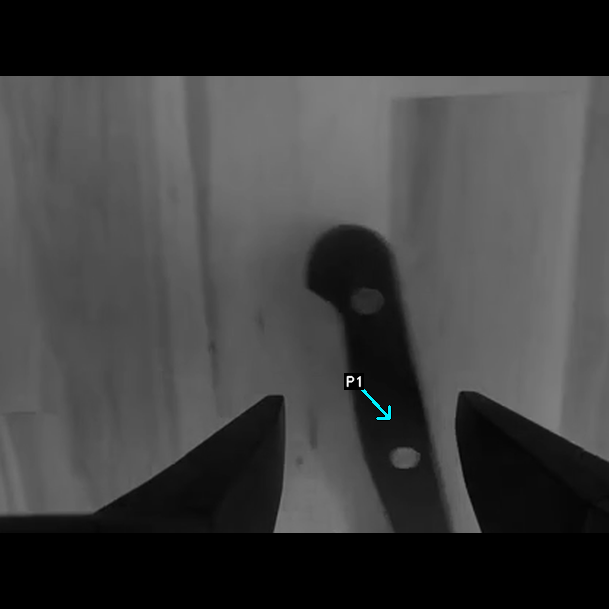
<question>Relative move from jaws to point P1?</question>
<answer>Right by 6 mm, down by 7 mm and forward by 8 mm.</answer>
